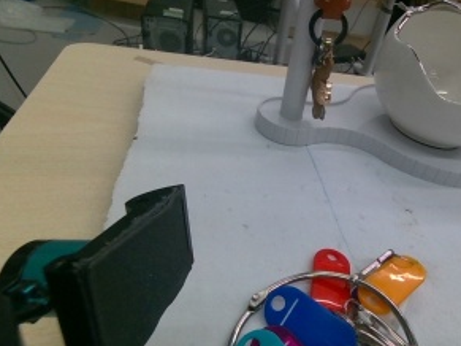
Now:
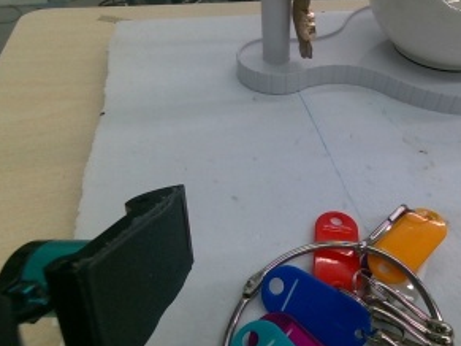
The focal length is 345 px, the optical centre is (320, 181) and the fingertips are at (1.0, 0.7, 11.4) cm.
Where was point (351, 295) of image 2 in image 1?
[343, 316]
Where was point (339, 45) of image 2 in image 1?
[344, 112]
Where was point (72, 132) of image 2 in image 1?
[102, 150]
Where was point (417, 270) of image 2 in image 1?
[399, 305]
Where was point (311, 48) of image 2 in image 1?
[324, 111]
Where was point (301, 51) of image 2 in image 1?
[314, 113]
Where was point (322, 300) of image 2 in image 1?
[317, 319]
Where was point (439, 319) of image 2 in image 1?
out of view
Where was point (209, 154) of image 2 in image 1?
[226, 186]
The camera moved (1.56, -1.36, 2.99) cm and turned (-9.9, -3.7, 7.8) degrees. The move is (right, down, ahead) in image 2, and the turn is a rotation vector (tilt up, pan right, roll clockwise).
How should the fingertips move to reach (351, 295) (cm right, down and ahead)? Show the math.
Match in image 1: (343, 316)
Lens distortion: small
Without the rotation = (343, 316) rotated by (9.9, 3.7, -7.8) degrees = (377, 246)
Shift in y = 246 − 295 = -49 px
Pixels from centre = 246 − 181 = 65 px
Depth = (focal length × move down − pixels from centre × move ahead) / shift = (345 × (-1.36) − 65 × 2.99) / (-49) = (-469.2 − 194.35) / (-49) = -663.55 / (-49) = 13.5 cm
Right of the camera = (x − centre x) × depth / focal length = (351 − 320) × 13.5 / 345 = 1.2 cm
Down from the camera = (y − centre y) × depth / focal length = (295 − 181) × 13.5 / 345 = 4.5 cm
From the fingertips = (right, down, depth) − fingertips = (1.2, 4.5, 13.5) − (1.0, 0.7, 11.4) = (0.2, 3.8, 2.1) cm
Would closing now pinch that exact spot? no
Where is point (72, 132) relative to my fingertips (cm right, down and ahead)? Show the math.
Match in image 1: (102, 150)
Lens distortion: small
Without the rotation = (102, 150) rotated by (9.9, 3.7, -7.8) degrees = (121, 119)
Shift in x = 121 − 72 = 49 px
Pixels from centre = 121 − 320 = -199 px
Depth = (focal length × move right − pixels from centre × move ahead) / shift = (345 × 1.56 − (-199) × 2.99) / 49 = (538.2 − (-595.01)) / 49 = 1133.21 / 49 = 23.1 cm
Right of the camera ≈ -16.8 cm
Down from the camera ≈ -3.3 cm
From the fingertips = (right, down, depth) − fingertips = (-16.8, -3.3, 23.1) − (1.0, 0.7, 11.4) = (-17.8, -4.0, 11.7) cm
Would closing now pinch that exact spot? no
